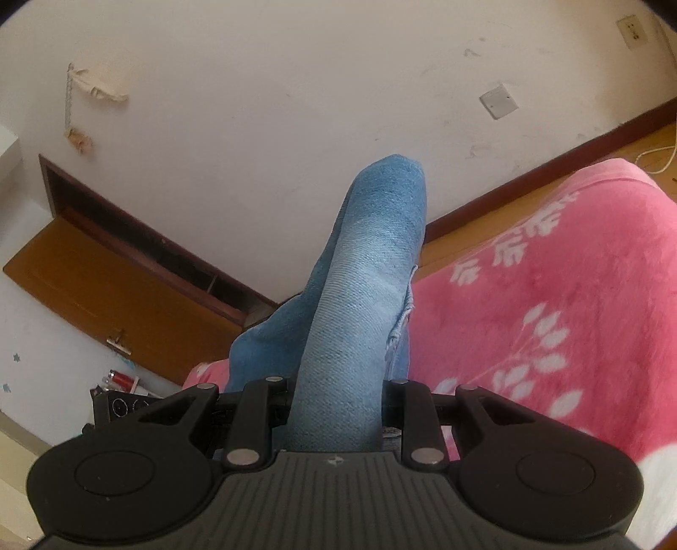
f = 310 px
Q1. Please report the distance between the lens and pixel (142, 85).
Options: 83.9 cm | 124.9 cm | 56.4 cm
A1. 83.9 cm

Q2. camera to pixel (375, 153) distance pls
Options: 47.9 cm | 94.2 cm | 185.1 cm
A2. 94.2 cm

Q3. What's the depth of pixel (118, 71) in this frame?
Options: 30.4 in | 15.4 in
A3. 30.4 in

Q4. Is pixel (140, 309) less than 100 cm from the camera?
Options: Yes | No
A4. No

